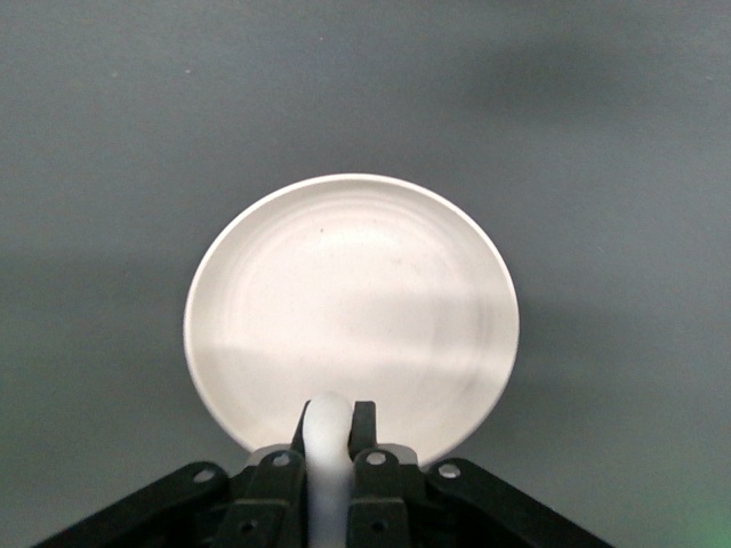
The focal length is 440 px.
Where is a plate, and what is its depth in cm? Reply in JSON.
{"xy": [354, 285], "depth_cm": 28.1}
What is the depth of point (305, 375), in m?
0.296
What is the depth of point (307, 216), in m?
0.263
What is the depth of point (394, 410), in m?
0.304
